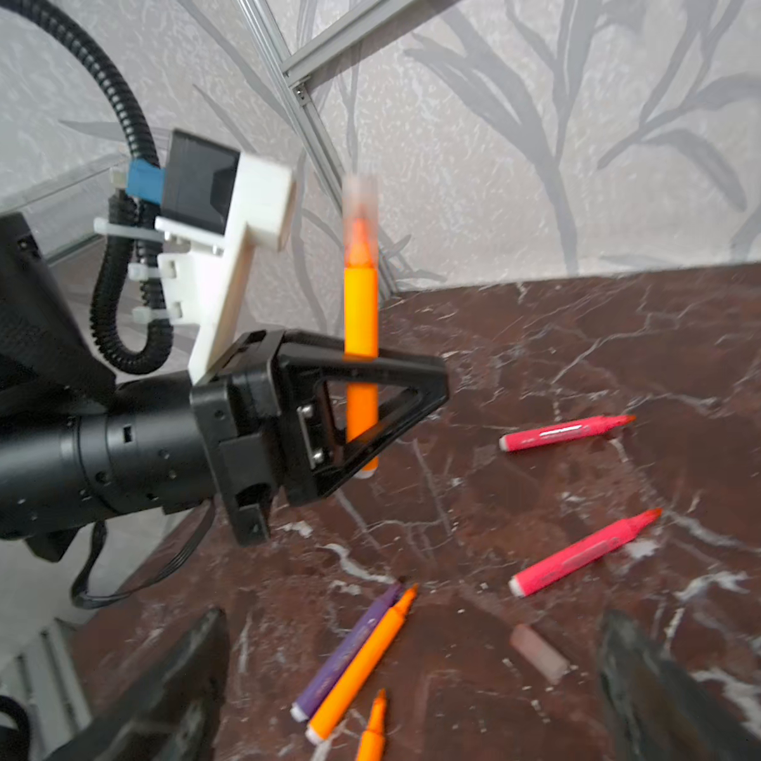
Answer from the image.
which one's farther from the fingertips, the upright orange pen seen at (x=359, y=308) or the loose cap seen at (x=538, y=650)?
Answer: loose cap
Relative to the loose cap seen at (x=538, y=650), is the purple pen seen at (x=348, y=648) on the left or the right in the image?
Answer: left
If the gripper picked up the upright orange pen seen at (x=359, y=308), would it bring it closer to the camera or farther from the camera to place it at the purple pen seen at (x=348, y=648)?
Answer: farther
